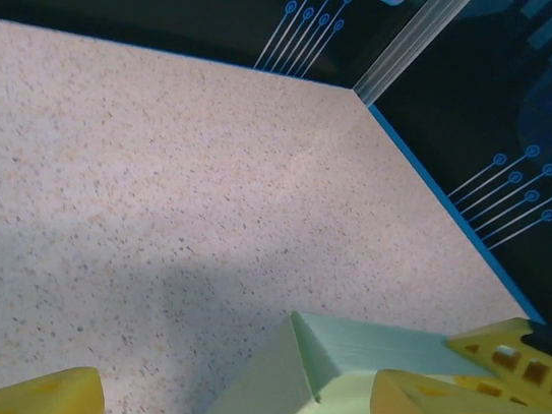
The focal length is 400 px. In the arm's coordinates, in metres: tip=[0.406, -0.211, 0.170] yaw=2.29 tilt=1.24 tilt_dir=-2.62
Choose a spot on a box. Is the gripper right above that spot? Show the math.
Box: at (312, 397)
Where the gripper would land: below the image
Offset right in the image ≈ 0.053 m
Offset up in the image ≈ 0.020 m
Image right, in the arm's axes = (cos(yaw), sin(yaw)) = (cos(2.29), sin(2.29)) = (-0.659, 0.752)
Image up, in the arm's axes = (-sin(yaw), cos(yaw)) = (-0.752, -0.659)
Move = offset right * image right + offset up * image up = 0.053 * (-0.659, 0.752) + 0.020 * (-0.752, -0.659) = (-0.050, 0.027) m
Goal = tip + move = (0.406, -0.211) + (-0.050, 0.027) = (0.356, -0.184) m
Distance to move = sqrt((-0.050)^2 + 0.027^2) = 0.057 m
Lined up (within 0.02 m)? 0.057 >= 0.02, so no
